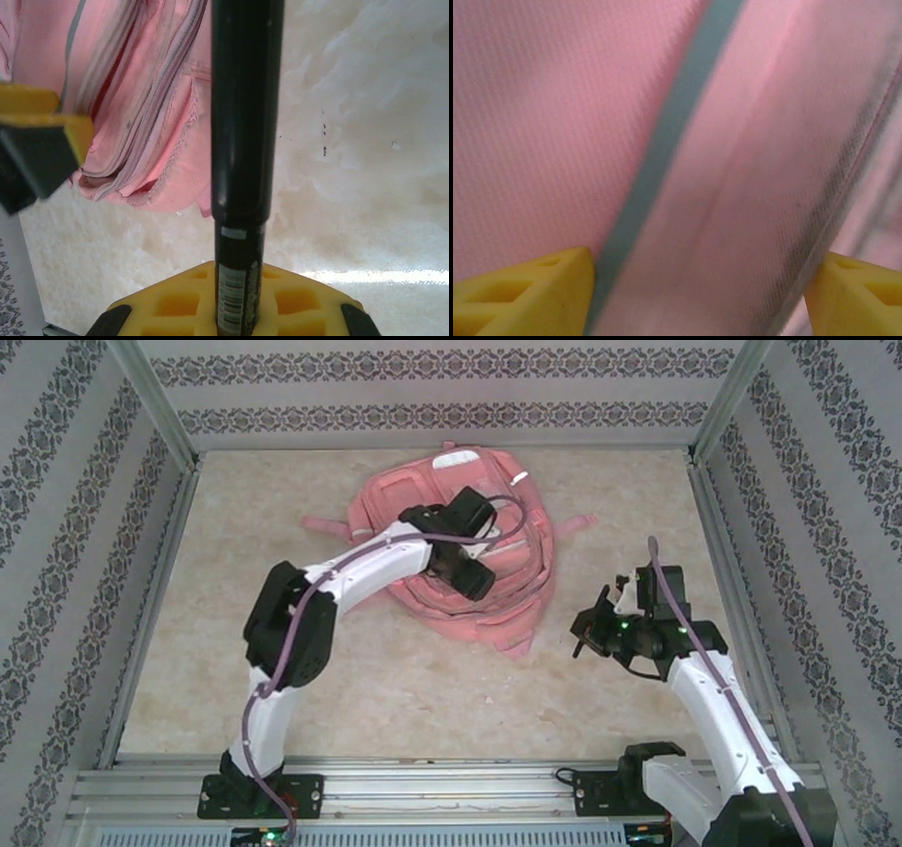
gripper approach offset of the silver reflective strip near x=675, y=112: 2.0 centimetres
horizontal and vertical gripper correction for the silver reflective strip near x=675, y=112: left 0.7 centimetres / up 4.2 centimetres
